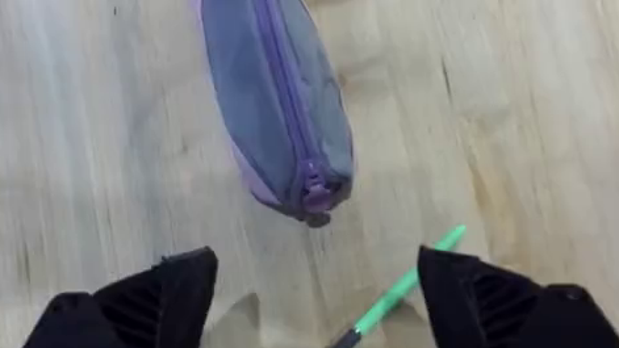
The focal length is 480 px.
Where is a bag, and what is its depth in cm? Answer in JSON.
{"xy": [277, 91], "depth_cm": 27.9}
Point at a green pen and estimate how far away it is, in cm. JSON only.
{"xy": [366, 325], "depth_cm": 33.7}
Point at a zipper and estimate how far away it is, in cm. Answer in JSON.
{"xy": [316, 196], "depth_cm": 30.4}
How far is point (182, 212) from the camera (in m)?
0.355
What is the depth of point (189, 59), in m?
0.370
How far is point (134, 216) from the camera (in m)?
0.353
